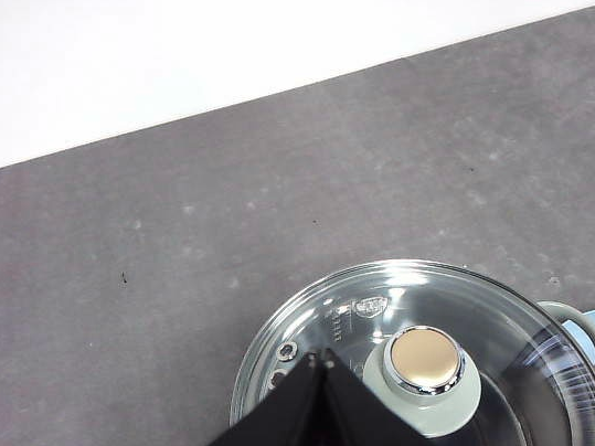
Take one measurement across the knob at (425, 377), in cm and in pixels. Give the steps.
Actual size ≈ 6.6 cm
Edges: (386, 341), (470, 419)
Apparent size = √((470 - 386)² + (419 - 341)²) = 115 px
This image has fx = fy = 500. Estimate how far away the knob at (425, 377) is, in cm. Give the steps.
Depth = focal length × actual size / apparent size = 500 × 6.6 / 115 = 28.7 cm
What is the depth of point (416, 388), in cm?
28.6
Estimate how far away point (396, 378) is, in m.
0.292
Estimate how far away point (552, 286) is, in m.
0.545
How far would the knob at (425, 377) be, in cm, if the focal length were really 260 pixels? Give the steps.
Depth = focal length × actual size / apparent size = 260 × 6.6 / 115 = 14.9 cm
